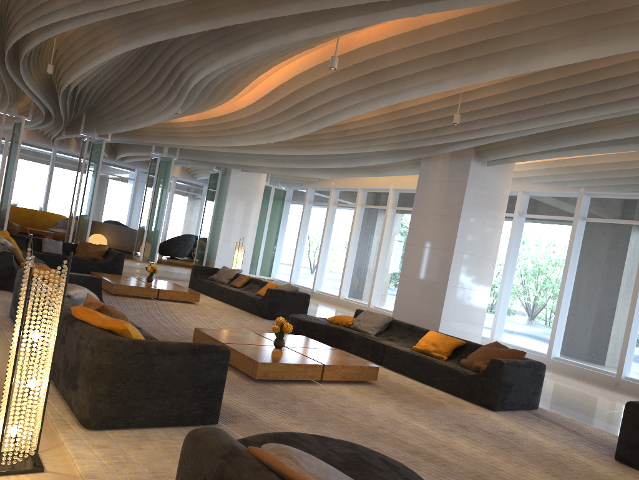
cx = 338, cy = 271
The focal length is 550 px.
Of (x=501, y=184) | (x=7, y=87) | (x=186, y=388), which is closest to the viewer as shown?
(x=186, y=388)

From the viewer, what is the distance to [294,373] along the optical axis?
567cm

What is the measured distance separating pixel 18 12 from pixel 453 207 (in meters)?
7.25

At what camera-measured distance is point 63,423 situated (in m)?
3.53

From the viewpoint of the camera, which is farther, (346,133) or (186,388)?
(346,133)

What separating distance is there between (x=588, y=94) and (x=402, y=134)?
3.95 metres

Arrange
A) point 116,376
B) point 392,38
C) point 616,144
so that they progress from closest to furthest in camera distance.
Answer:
1. point 116,376
2. point 392,38
3. point 616,144

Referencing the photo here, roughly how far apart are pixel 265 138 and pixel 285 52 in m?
4.77

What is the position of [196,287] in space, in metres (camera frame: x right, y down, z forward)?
(-3.28, 0.35, 12.73)

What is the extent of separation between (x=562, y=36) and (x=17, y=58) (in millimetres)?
9482

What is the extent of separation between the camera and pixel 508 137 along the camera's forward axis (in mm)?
7951

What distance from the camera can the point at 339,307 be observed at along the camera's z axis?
1580 cm

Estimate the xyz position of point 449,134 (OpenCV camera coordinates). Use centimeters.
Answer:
(177, -220, 883)

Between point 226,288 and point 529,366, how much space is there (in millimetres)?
6925

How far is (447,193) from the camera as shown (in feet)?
33.4

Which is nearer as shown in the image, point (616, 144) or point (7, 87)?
point (616, 144)

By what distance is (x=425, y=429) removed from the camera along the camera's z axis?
16.2ft

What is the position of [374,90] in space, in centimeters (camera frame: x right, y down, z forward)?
(48, -245, 749)

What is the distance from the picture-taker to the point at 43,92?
11745 mm

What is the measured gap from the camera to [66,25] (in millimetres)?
6831

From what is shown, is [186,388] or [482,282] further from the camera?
[482,282]

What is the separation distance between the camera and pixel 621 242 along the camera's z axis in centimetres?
1023

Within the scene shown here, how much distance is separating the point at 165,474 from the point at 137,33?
19.0ft
